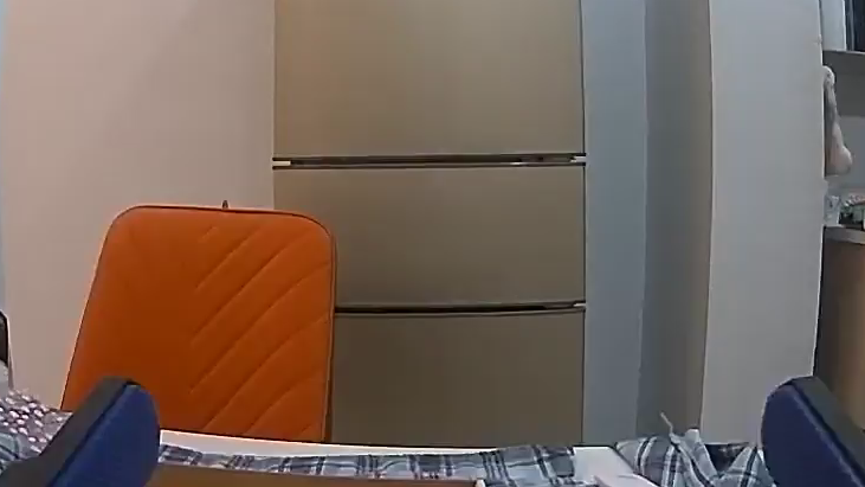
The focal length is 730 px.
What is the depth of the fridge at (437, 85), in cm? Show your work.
True size ≈ 51.2 cm
Edges: (276, 85), (581, 85)
Apparent size = 581 − 276 = 305 px
Distance from the camera = focal length × true size / apparent size = 730 × 51.2 / 305 = 122.5 cm
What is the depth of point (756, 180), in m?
1.28
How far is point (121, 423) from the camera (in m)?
0.09
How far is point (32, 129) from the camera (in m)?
1.70
